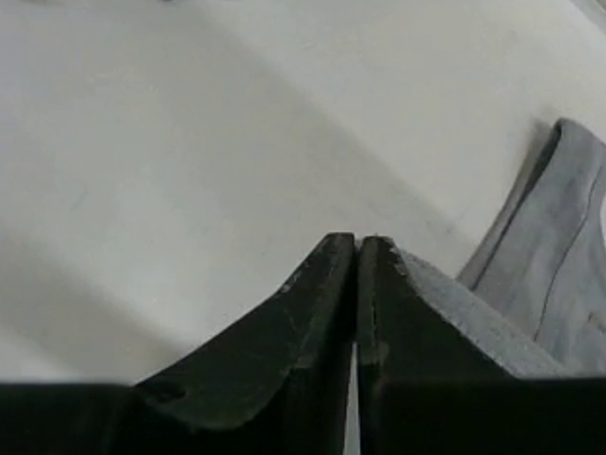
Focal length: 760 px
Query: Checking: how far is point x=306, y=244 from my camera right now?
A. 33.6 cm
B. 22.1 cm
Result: A.
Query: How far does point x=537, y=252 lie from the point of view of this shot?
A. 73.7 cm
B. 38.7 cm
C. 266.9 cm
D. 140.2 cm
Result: B.
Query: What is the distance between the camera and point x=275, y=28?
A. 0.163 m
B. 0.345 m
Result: B.
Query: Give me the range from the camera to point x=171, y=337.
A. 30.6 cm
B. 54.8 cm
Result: A.
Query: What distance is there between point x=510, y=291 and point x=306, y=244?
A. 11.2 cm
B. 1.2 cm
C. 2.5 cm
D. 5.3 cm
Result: A.
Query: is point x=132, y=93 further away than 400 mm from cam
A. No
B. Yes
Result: A.
